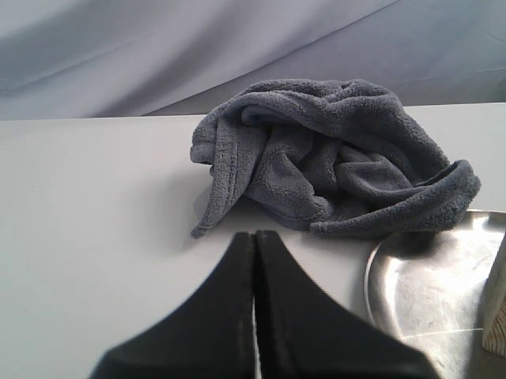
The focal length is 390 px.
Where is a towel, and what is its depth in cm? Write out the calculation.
Location: (329, 154)
Endpoints: (190, 158), (447, 158)
Apparent span = 447 - 190 = 257 px
Actual span: about 28.9 cm
Distance = focal length * actual span / apparent span = 390 * 28.9 / 257 = 43.9 cm
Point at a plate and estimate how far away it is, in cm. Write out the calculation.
Location: (425, 278)
Endpoints: (365, 294), (482, 294)
Apparent span = 482 - 365 = 117 px
Actual span: about 9.7 cm
Distance = focal length * actual span / apparent span = 390 * 9.7 / 117 = 32.3 cm
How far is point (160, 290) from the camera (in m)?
0.35
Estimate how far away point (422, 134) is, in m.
0.44
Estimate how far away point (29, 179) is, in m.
0.54
